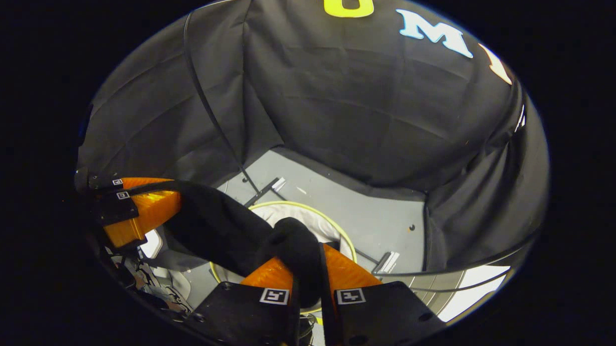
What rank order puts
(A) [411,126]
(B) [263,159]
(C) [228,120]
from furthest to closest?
(B) [263,159] → (C) [228,120] → (A) [411,126]

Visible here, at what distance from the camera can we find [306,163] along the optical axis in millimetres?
1038

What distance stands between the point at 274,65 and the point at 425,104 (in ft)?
2.504

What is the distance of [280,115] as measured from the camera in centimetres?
91.3

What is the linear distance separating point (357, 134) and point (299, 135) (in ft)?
1.192

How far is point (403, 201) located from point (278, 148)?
941 mm

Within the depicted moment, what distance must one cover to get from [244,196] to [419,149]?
0.996 m

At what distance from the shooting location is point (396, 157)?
2.475 ft

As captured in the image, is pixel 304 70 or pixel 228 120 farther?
pixel 228 120

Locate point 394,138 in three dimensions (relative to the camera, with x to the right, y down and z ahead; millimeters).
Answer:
(426, -195, 691)

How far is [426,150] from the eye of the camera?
63.3 centimetres

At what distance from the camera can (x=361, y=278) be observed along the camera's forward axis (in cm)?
8.2

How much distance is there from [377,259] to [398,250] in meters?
0.136

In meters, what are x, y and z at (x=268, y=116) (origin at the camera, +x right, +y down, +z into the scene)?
(-0.256, -0.419, 0.962)

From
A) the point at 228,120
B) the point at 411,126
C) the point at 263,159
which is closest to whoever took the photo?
the point at 411,126

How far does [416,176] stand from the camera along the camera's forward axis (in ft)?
2.541

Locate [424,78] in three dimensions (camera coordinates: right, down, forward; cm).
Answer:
(45.8, -43.6, 39.8)

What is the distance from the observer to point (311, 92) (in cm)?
71.3

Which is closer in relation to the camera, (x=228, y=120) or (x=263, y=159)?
(x=228, y=120)

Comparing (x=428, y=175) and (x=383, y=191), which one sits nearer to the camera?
(x=428, y=175)

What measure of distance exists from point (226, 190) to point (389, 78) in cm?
110.5

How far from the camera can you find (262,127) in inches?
38.94

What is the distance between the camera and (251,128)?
3.064 ft
